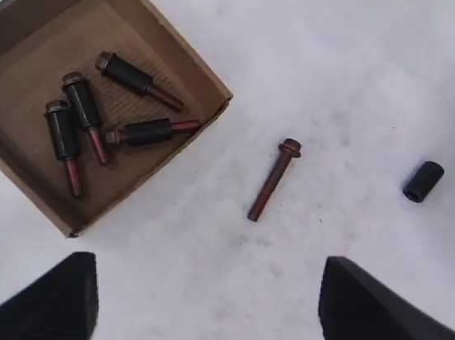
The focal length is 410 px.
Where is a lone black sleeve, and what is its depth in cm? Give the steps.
Location: (423, 181)
Edge pixels: (408, 199), (436, 163)
Apparent span = √((436 - 408)² + (199 - 163)²) = 46 px
Physical span ≈ 3.8 cm
Depth = focal length × physical span / apparent span = 410 × 3.8 / 46 = 33.9 cm
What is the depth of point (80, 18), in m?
0.330
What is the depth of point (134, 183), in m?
0.316
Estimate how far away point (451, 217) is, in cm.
35.8
